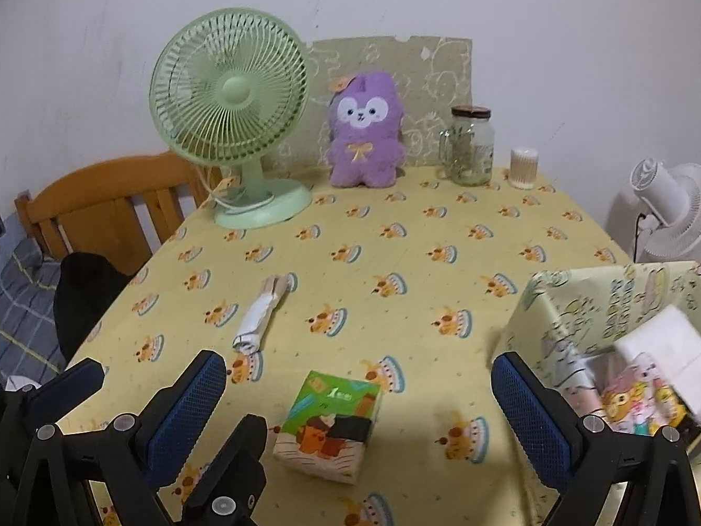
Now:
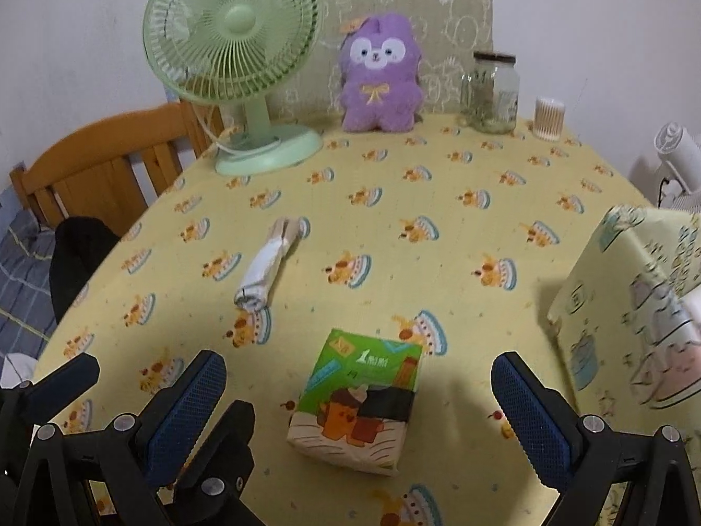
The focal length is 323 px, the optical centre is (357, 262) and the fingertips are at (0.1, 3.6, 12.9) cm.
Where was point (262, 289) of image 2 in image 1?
[256, 336]
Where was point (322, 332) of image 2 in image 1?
[303, 373]
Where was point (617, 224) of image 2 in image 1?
[536, 289]
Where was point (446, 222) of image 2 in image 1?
[414, 277]
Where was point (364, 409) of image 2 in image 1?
[331, 432]
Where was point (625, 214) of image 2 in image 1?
[547, 278]
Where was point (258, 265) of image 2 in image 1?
[252, 316]
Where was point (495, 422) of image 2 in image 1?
[440, 446]
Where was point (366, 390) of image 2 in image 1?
[334, 418]
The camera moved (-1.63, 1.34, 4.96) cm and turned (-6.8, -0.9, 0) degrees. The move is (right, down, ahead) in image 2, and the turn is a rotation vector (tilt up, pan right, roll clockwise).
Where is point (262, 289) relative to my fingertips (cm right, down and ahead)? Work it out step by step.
Same point in image 1: (256, 336)
Lens distortion: small
Without the rotation = (256, 336) rotated by (6.8, 0.9, 0) degrees = (263, 296)
Disparity in y = 296 - 289 = 7 px, too small to triangulate
Depth by eye: about 21.9 cm
Right of the camera: about -6.7 cm
Down from the camera: about 1.9 cm
Offset = (right, down, depth) - fingertips = (-6.7, 1.9, 21.9) - (0.1, 3.6, 12.9) = (-6.8, -1.7, 9.0) cm
Between the fingers? no
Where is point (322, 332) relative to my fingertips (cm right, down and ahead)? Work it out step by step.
Same point in image 1: (303, 373)
Lens distortion: too large to triangulate
Depth by eye: about 20.9 cm
Right of the camera = (x - centre x) * depth / focal length = (322 - 357) * 20.9 / 323 = -2.3 cm
Down from the camera = (y - centre y) * depth / focal length = (332 - 262) * 20.9 / 323 = 4.5 cm
Offset = (right, down, depth) - fingertips = (-2.3, 4.5, 20.9) - (0.1, 3.6, 12.9) = (-2.4, 0.9, 8.0) cm
Between the fingers? no
